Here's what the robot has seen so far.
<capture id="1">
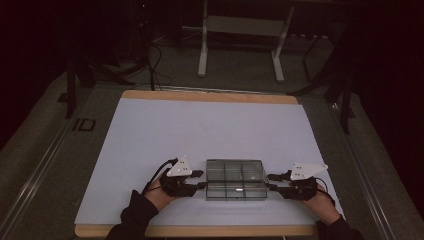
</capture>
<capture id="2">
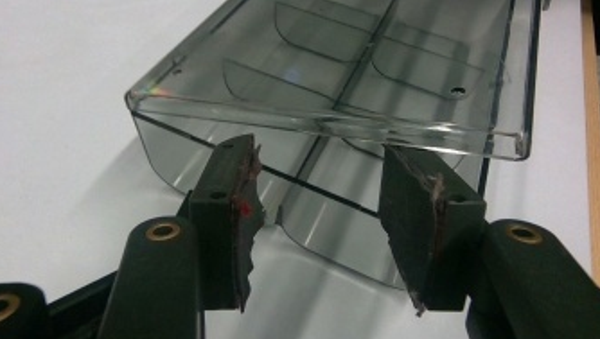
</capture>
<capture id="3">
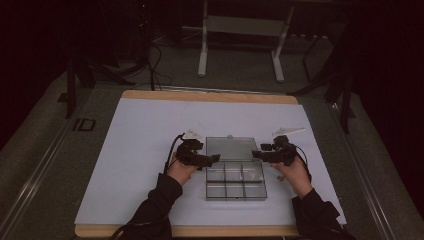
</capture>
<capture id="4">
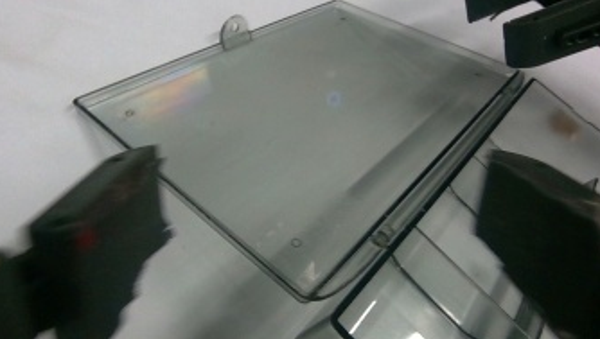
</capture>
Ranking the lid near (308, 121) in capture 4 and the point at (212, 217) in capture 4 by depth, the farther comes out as the lid near (308, 121) in capture 4.
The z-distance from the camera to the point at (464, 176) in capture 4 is 21 cm.
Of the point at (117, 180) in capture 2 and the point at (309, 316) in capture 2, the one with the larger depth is the point at (117, 180) in capture 2.
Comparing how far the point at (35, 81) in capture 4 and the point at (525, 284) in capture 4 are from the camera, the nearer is the point at (525, 284) in capture 4.
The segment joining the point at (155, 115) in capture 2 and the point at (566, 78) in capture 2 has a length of 25 cm.
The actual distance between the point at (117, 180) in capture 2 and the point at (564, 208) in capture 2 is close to 21 cm.
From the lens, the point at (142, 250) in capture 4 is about 8 cm away.
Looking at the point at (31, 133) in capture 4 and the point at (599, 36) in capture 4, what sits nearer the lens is the point at (31, 133) in capture 4.
